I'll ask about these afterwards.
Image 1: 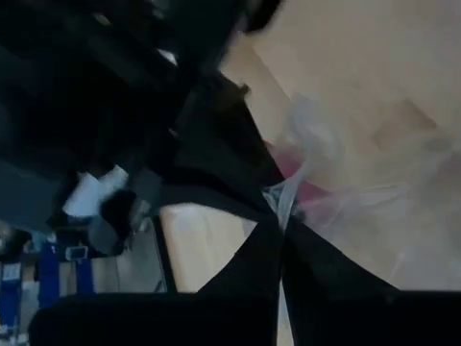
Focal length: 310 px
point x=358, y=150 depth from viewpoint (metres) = 0.26
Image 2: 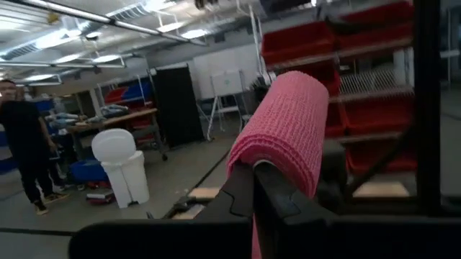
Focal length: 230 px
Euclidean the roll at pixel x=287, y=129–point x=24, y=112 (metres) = 3.76
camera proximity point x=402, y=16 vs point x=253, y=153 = point x=253, y=153
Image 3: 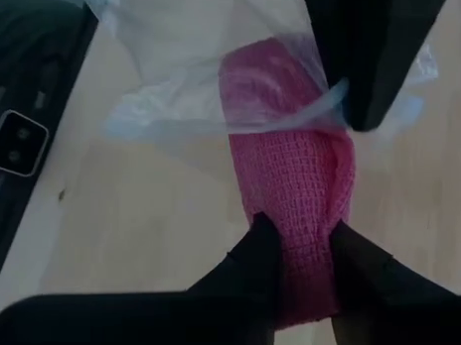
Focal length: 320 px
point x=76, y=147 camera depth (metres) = 0.29
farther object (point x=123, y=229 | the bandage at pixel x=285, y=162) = point x=123, y=229
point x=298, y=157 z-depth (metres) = 0.10
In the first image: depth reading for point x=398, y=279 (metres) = 0.23
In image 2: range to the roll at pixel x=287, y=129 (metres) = 0.10
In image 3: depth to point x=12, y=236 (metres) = 0.28
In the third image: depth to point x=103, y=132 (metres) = 0.29
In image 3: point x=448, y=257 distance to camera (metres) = 0.24
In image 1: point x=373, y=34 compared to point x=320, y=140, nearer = point x=373, y=34
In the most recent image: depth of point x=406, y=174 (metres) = 0.26
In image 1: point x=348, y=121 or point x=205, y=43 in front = point x=205, y=43
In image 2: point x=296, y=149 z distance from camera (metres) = 0.10
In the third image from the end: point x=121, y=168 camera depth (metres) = 0.15
